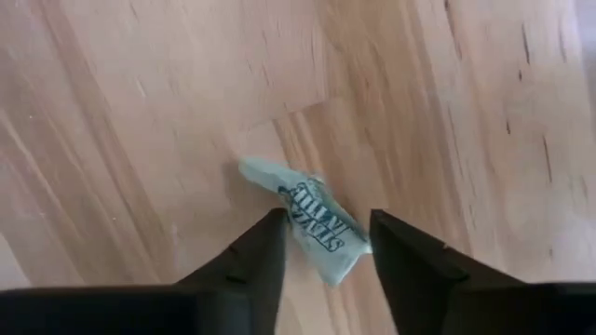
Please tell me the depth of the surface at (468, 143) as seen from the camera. 116 mm
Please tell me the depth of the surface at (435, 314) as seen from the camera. 64 mm
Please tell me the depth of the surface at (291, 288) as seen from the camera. 119 mm
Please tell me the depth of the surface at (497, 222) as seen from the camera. 122 mm
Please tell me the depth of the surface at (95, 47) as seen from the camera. 100 mm
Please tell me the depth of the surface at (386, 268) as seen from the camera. 89 mm
